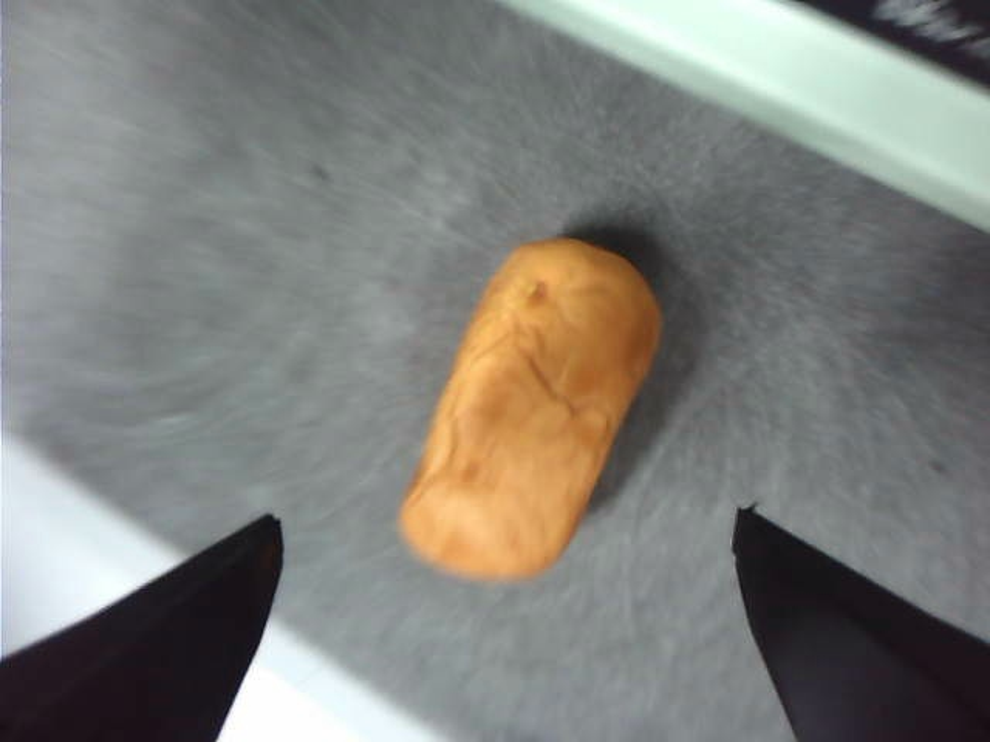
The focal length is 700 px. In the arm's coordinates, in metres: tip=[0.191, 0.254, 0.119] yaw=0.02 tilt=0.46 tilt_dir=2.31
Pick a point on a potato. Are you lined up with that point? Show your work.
Potato: at (562, 339)
Going straight down, the gripper lands at: (568, 489)
Gap right in the image ≈ -0.002 m
Gap up in the image ≈ 0.035 m
Image right, in the arm's axes = (cos(yaw), sin(yaw)) = (cos(0.02), sin(0.02)) = (1.000, 0.020)
Image up, in the arm's axes = (-sin(yaw), cos(yaw)) = (-0.020, 1.000)
Move = gap right × image right + gap up × image up = -0.002 × (1.000, 0.020) + 0.035 × (-0.020, 1.000) = (-0.003, 0.035) m
New position = tip + move = (0.191, 0.254) + (-0.003, 0.035) = (0.188, 0.289) m
Distance to move = √((-0.003)² + 0.035²) = 0.035 m
Lined up (within 0.02 m)? 0.035 ≥ 0.02, so no
